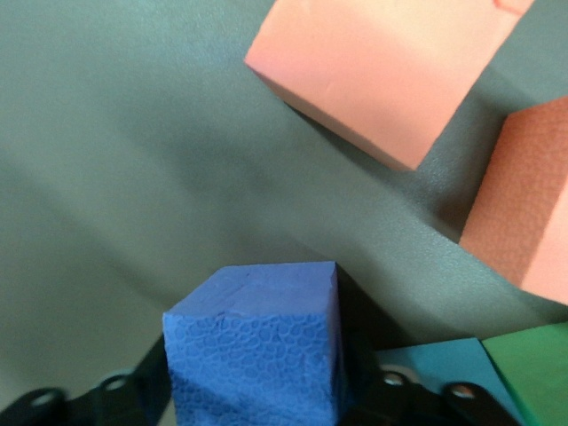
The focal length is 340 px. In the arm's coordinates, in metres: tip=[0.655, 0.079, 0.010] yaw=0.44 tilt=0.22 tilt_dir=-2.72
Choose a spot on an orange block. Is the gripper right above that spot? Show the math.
Orange block: at (516, 231)
Spot straight below the gripper: (263, 339)
Offset right in the picture ≈ 0.093 m
Offset up in the picture ≈ 0.060 m
Picture right, in the arm's axes = (cos(yaw), sin(yaw)) = (cos(0.44), sin(0.44)) = (0.905, 0.426)
Picture up, in the arm's axes = (-sin(yaw), cos(yaw)) = (-0.426, 0.905)
Move = offset right · picture right + offset up · picture up = 0.093 · (0.905, 0.426) + 0.060 · (-0.426, 0.905) = (0.059, 0.094) m
Target = tip + move = (0.655, 0.079) + (0.059, 0.094) = (0.714, 0.173) m
Length of the move = √(0.059² + 0.094²) = 0.111 m
Lined up (within 0.02 m)? 0.111 ≥ 0.02, so no
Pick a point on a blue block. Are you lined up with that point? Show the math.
Blue block: at (255, 358)
Spot straight below the gripper: (263, 339)
Offset right in the picture ≈ 0.011 m (measured in the arm's xy plane; from this camera angle, the point appears left of the landing spot)
Offset up in the picture ≈ 0.017 m (measured in the arm's xy plane; from this camera angle, the point appears below the landing spot)
Picture right, in the arm's axes = (cos(yaw), sin(yaw)) = (cos(0.44), sin(0.44)) = (0.905, 0.426)
Picture up, in the arm's axes = (-sin(yaw), cos(yaw)) = (-0.426, 0.905)
Move = offset right · picture right + offset up · picture up = 0.011 · (0.905, 0.426) + 0.017 · (-0.426, 0.905) = (0.003, 0.020) m
Target = tip + move = (0.655, 0.079) + (0.003, 0.020) = (0.658, 0.099) m
Length of the move = √(0.003² + 0.020²) = 0.02022 m
Lined up (within 0.02 m)? 0.02022 ≥ 0.02, so no
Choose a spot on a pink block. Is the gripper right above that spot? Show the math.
Pink block: at (382, 71)
Spot straight below the gripper: (263, 339)
Offset right in the picture ≈ 0.050 m
Offset up in the picture ≈ 0.107 m
Picture right, in the arm's axes = (cos(yaw), sin(yaw)) = (cos(0.44), sin(0.44)) = (0.905, 0.426)
Picture up, in the arm's axes = (-sin(yaw), cos(yaw)) = (-0.426, 0.905)
Move = offset right · picture right + offset up · picture up = 0.050 · (0.905, 0.426) + 0.107 · (-0.426, 0.905) = (0.000, 0.118) m
Target = tip + move = (0.655, 0.079) + (0.000, 0.118) = (0.655, 0.197) m
Length of the move = √(0.000² + 0.118²) = 0.118 m
Lined up (within 0.02 m)? 0.118 ≥ 0.02, so no
